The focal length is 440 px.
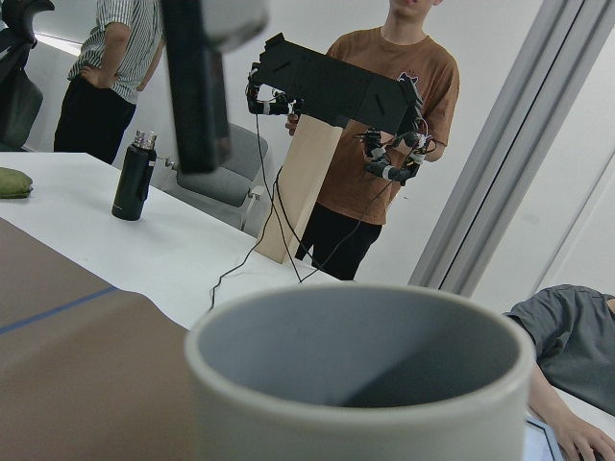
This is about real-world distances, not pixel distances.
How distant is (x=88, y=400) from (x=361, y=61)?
140.4 centimetres

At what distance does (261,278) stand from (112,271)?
34.7cm

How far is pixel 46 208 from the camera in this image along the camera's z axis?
1025 mm

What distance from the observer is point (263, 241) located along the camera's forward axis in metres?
1.216

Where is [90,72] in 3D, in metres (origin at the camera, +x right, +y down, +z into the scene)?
(-0.950, -0.683, 1.933)

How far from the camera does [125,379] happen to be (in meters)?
0.485

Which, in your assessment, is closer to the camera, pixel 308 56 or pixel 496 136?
pixel 496 136

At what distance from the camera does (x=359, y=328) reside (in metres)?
0.151

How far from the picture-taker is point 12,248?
25.32 inches

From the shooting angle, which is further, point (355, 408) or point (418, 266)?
point (418, 266)

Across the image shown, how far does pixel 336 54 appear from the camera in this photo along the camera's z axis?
1593mm

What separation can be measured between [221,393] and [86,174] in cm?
139.7

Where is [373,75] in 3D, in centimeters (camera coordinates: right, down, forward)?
(15.2, -36.2, 104.7)

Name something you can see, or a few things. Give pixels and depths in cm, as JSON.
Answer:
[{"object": "bottle", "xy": [133, 178], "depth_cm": 108.1}]

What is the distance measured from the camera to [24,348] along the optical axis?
47.6cm

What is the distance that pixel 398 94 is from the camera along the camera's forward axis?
103.6 cm

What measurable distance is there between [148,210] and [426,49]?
1.062 metres

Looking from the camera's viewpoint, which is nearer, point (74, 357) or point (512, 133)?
point (512, 133)
